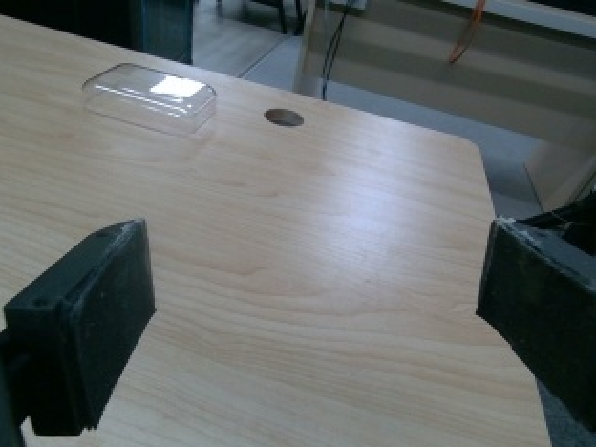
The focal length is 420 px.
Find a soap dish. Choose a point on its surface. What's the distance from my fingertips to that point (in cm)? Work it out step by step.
Where the fingertips would meet: pixel (326, 253), depth ≈ 11.2 cm
Soap dish: pixel (161, 100), depth ≈ 43.1 cm
Ahead = object depth − fingertip depth = 43.1 − 11.2 = 31.9 cm
Right of the fingertips ≈ -14.6 cm
Down from the fingertips ≈ -14.0 cm
Total distance = √(ahead² + right² + down²) = √(31.9² + (-14.6)² + (-14.0)²) = 37.8 cm
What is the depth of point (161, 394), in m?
0.221
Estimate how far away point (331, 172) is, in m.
0.424
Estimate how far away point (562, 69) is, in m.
1.271
